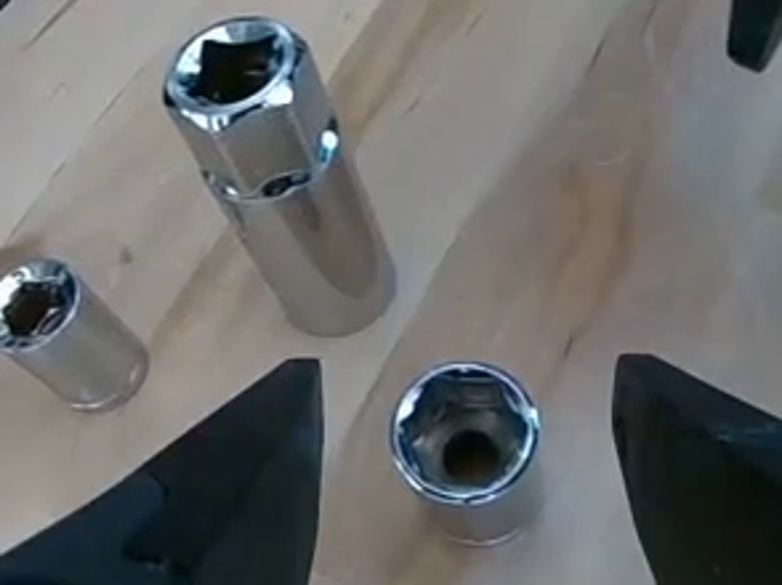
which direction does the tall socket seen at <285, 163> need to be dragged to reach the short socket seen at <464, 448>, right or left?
Right.

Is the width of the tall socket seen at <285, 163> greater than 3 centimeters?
No.

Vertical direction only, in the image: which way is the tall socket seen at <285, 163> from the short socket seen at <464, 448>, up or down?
Up.

